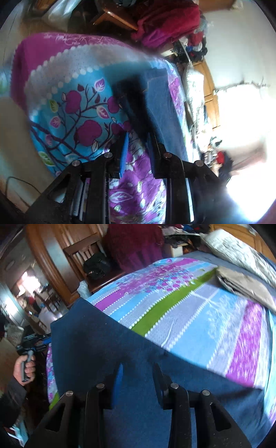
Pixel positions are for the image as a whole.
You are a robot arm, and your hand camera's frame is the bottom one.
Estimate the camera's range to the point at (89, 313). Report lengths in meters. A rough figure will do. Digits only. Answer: 0.30
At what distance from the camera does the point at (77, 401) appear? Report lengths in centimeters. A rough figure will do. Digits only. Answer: 6
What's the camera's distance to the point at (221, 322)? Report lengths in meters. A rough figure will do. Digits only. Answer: 0.17
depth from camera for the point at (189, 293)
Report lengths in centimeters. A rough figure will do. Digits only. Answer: 25
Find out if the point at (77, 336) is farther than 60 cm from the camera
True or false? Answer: False.
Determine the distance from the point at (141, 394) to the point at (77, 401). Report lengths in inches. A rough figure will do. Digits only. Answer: 4
